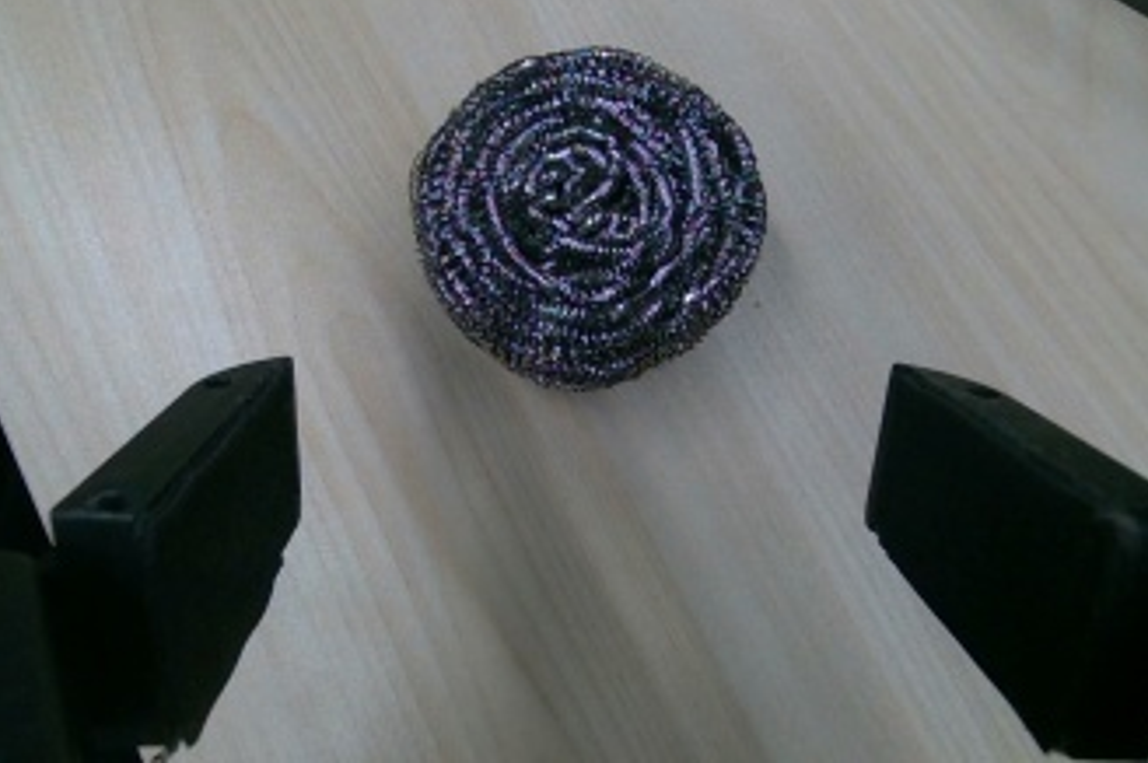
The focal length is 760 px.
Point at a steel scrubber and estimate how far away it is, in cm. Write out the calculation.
Position in the image: (586, 215)
Edge pixels: (465, 335), (705, 95)
Span in pixels = sqrt((705 - 465)**2 + (335 - 95)**2) = 339 px
Actual span ~ 5.8 cm
Distance = focal length * actual span / span in pixels = 760 * 5.8 / 339 = 13.0 cm
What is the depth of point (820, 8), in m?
0.169
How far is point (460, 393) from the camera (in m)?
0.156
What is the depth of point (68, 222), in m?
0.160
